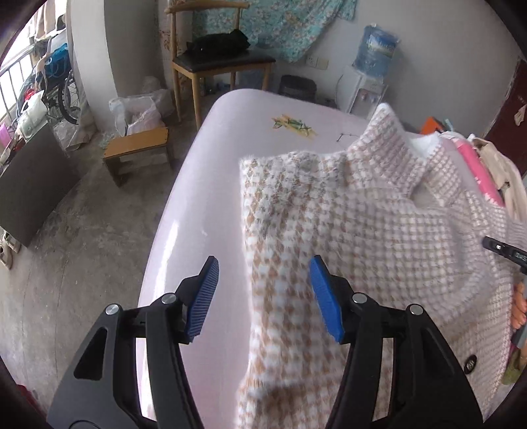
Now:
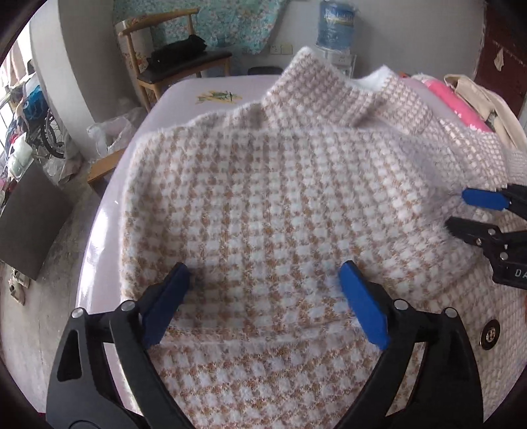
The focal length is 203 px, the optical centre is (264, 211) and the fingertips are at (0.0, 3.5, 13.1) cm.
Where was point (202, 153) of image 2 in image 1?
[335, 211]
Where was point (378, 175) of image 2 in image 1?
[437, 257]
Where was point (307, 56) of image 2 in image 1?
[387, 116]
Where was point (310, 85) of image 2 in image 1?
[386, 147]
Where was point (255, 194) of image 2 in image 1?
[368, 258]
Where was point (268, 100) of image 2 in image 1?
[353, 154]
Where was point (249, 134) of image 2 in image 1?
[364, 201]
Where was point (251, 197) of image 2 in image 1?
[366, 260]
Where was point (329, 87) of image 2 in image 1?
[397, 152]
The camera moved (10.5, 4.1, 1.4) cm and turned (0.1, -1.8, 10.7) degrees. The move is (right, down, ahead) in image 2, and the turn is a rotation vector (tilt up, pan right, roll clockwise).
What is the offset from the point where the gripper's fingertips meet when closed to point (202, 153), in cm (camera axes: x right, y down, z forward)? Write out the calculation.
Match in image 1: (335, 211)
Lens distortion: small
Without the rotation = (335, 211) rotated by (-0.1, 1.8, -10.7) degrees = (341, 197)
Parallax in x = 341 − 202 = 139 px
Pixels from centre = 341 − 264 = 77 px
Depth = (focal length × move right − pixels from centre × move ahead) / parallax = (203 × 10.5 − 77 × 1.4) / 139 = (2131.5 − 107.8) / 139 = 2023.7 / 139 = 14.6 cm
Right of the camera ≈ -4.7 cm
Down from the camera ≈ -4.3 cm
Offset = (right, down, depth) − fingertips = (-4.7, -4.3, 14.6) − (0.0, 3.5, 13.1) = (-4.7, -7.8, 1.5) cm
Between the fingers? no
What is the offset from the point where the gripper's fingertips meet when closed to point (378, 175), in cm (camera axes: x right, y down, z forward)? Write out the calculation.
Match in image 1: (437, 257)
Lens distortion: too large to triangulate
Depth by eye ≈ 14.5 cm
Right of the camera ≈ 9.3 cm
Down from the camera ≈ -2.9 cm
Offset = (right, down, depth) − fingertips = (9.3, -2.9, 14.5) − (0.0, 3.5, 13.1) = (9.3, -6.4, 1.4) cm
Between the fingers? no
